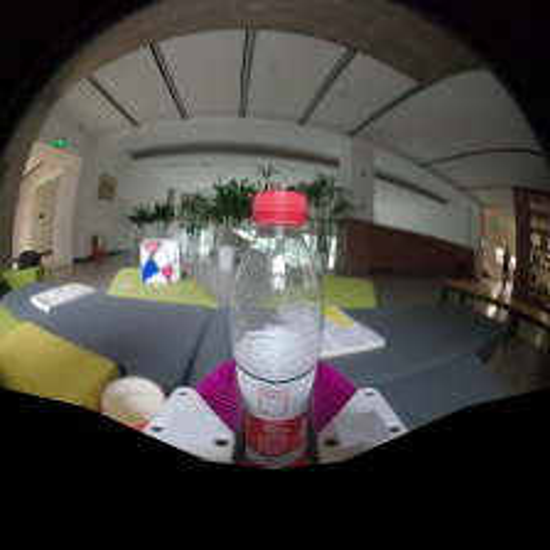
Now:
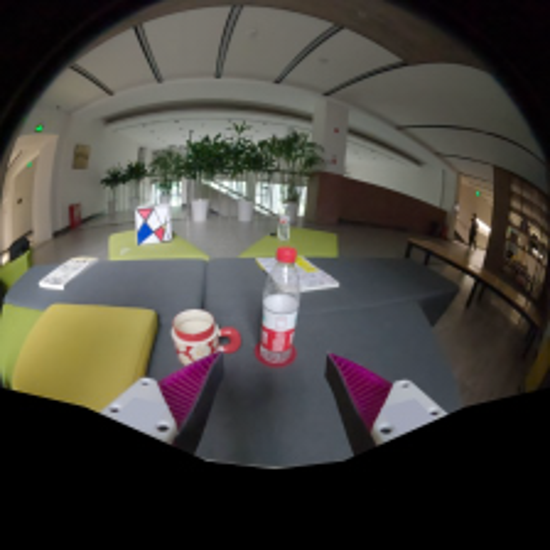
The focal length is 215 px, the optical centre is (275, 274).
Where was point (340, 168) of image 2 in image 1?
[369, 214]
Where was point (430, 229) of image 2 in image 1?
[460, 270]
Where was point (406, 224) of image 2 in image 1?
[436, 268]
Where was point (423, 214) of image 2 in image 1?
[452, 256]
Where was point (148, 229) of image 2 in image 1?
[154, 266]
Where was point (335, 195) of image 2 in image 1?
[365, 242]
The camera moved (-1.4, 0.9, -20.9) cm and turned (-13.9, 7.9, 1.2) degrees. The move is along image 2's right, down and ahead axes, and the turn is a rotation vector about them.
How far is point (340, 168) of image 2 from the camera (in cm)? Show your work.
Same point in image 1: (369, 214)
Lens distortion: too large to triangulate
Estimated depth: about 429.4 cm
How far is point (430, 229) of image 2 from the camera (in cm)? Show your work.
Same point in image 1: (460, 270)
Lens distortion: too large to triangulate
Estimated depth: about 636.1 cm
